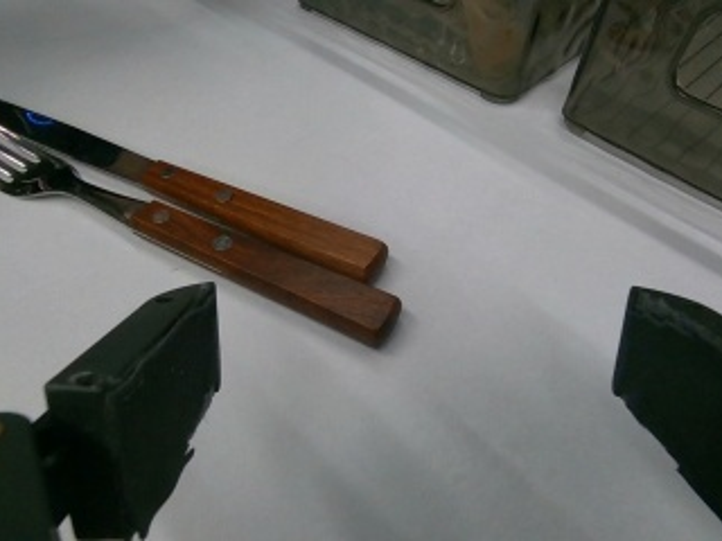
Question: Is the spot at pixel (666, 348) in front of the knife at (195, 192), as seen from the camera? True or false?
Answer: true

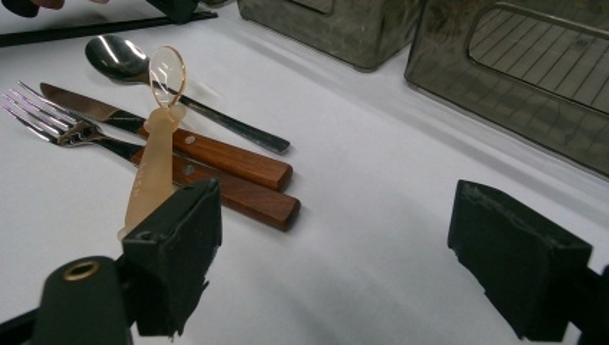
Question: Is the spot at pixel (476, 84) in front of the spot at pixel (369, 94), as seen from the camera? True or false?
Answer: true

